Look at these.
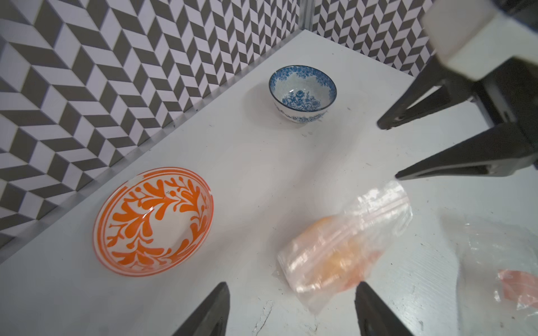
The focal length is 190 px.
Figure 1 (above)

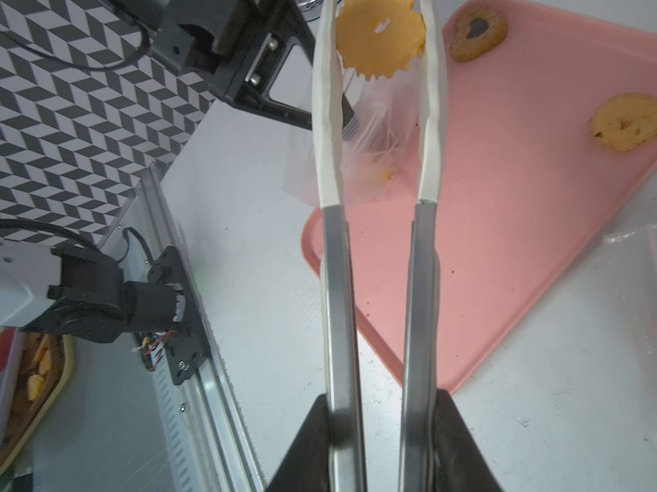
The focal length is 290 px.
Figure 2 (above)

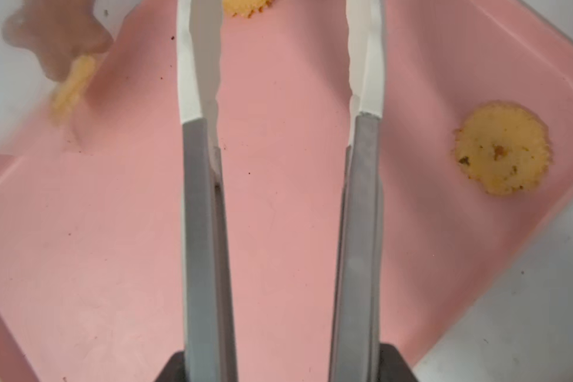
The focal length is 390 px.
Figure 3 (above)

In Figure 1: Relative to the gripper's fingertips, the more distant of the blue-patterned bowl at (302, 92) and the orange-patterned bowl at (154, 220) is the blue-patterned bowl.
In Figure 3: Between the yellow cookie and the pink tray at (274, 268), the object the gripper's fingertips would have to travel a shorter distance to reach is the pink tray.
